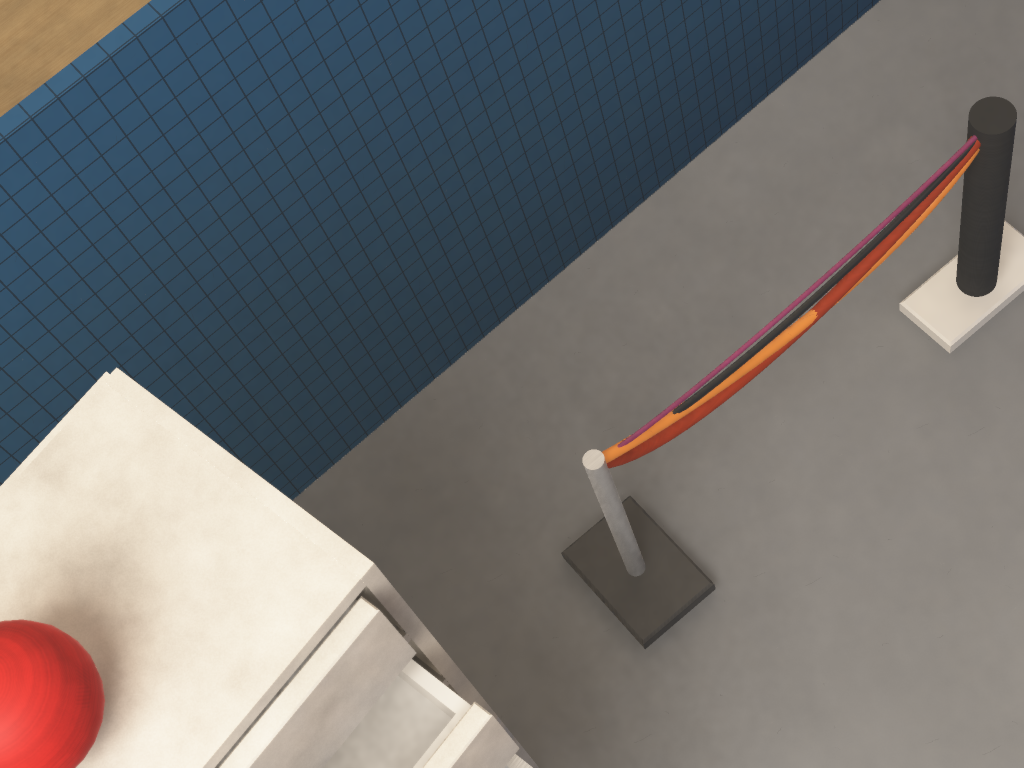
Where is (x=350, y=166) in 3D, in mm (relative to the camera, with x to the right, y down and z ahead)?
(-144, -194, 1413)

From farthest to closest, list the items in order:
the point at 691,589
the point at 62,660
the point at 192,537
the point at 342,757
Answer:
the point at 691,589 → the point at 342,757 → the point at 192,537 → the point at 62,660

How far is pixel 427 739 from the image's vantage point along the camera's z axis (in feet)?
2.838

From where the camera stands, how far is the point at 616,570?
1.146m

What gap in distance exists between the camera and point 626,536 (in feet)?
3.527

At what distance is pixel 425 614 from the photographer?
3.864ft

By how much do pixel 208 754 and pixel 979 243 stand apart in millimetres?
672

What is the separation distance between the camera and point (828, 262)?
124.1 centimetres

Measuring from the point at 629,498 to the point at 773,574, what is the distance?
11.8cm

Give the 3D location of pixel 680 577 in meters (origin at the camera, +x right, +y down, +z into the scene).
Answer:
(0.120, 0.138, 1.134)

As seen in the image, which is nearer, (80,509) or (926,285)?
(80,509)

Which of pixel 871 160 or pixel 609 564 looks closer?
pixel 609 564

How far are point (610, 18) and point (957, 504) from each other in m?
0.630

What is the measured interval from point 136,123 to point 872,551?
63.6 centimetres

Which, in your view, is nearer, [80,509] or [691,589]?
[80,509]

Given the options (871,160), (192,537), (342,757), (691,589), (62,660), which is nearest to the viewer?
(62,660)

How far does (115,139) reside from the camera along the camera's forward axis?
1.209m

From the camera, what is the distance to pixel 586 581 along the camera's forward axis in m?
1.149

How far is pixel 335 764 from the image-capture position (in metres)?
0.869

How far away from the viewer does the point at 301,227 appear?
4.671 ft

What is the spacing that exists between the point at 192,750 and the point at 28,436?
712 mm

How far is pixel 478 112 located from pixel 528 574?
504 mm

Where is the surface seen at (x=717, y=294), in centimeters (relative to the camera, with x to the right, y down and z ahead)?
(16.2, -7.0, 124.8)
